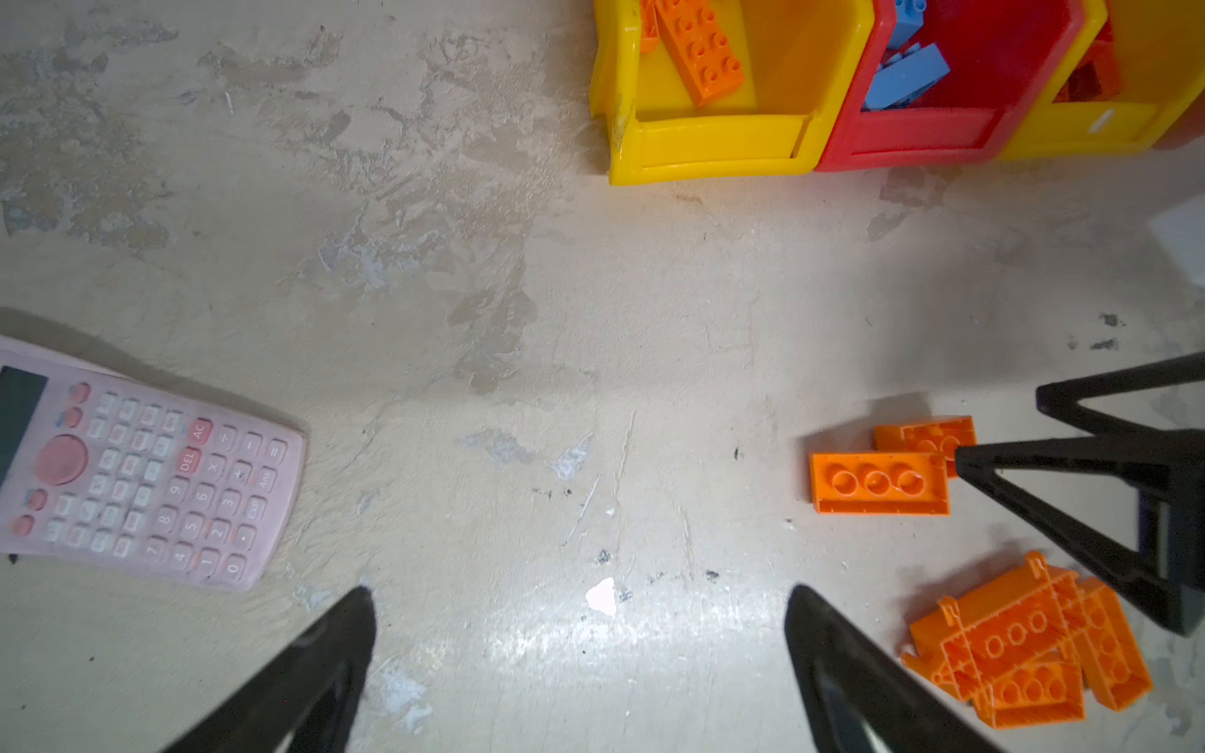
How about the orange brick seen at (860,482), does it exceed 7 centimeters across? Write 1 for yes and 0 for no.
0
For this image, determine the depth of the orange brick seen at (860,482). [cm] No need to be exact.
24 centimeters
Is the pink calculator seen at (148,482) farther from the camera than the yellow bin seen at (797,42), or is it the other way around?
the yellow bin
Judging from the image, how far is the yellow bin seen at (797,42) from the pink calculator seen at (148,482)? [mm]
383 millimeters
